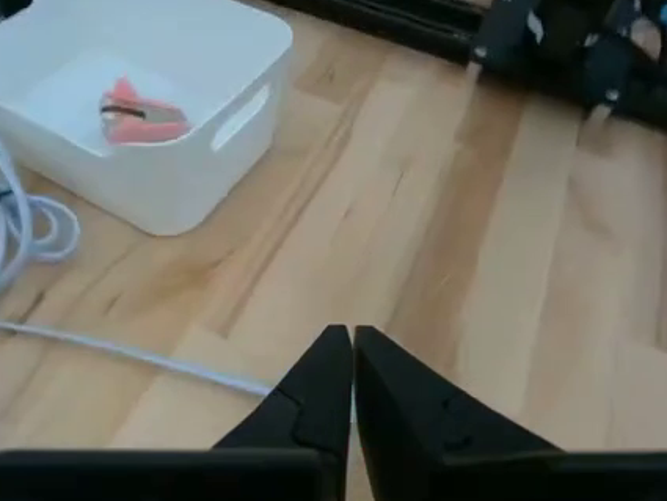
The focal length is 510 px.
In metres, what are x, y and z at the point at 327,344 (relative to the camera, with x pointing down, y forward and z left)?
(0.017, 0.094, 0.001)

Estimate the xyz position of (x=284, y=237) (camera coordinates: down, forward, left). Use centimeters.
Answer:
(-0.8, 31.3, 3.0)

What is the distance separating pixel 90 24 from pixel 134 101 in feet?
0.29

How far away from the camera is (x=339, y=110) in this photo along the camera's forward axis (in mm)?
392

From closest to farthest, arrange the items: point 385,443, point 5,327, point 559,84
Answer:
point 385,443, point 5,327, point 559,84

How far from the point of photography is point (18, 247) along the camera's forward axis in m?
0.26

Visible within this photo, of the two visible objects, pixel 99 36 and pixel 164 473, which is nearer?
pixel 164 473

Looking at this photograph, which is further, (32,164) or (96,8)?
(96,8)

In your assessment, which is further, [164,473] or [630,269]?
[630,269]

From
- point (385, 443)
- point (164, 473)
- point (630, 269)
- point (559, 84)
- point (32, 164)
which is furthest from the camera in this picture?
point (559, 84)

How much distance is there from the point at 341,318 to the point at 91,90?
0.25m

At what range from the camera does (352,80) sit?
1.371 feet

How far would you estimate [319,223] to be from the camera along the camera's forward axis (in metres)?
0.32

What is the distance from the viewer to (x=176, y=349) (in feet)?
0.85

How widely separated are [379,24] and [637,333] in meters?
0.32

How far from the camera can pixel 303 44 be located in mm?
441

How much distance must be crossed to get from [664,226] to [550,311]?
0.13 m

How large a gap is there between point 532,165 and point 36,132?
0.33 metres

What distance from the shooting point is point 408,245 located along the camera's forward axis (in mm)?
322

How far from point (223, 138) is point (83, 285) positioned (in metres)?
0.11

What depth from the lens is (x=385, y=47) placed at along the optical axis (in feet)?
1.49

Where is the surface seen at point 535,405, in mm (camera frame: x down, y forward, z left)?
(81, 269, -105)

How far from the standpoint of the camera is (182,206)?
28.3 cm
